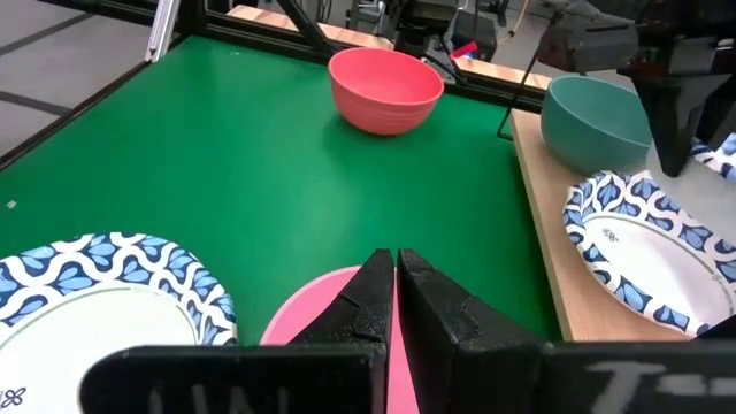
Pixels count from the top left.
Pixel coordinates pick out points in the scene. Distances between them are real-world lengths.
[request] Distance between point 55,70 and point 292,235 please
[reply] approx. 237 centimeters
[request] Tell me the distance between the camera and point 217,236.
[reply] approx. 34 centimeters
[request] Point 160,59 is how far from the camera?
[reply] approx. 56 centimeters
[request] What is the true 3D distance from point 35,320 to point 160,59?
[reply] approx. 43 centimeters
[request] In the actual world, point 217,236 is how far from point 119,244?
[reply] approx. 8 centimeters
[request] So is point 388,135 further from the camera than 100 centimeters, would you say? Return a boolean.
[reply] false
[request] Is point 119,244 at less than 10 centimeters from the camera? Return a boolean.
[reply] false
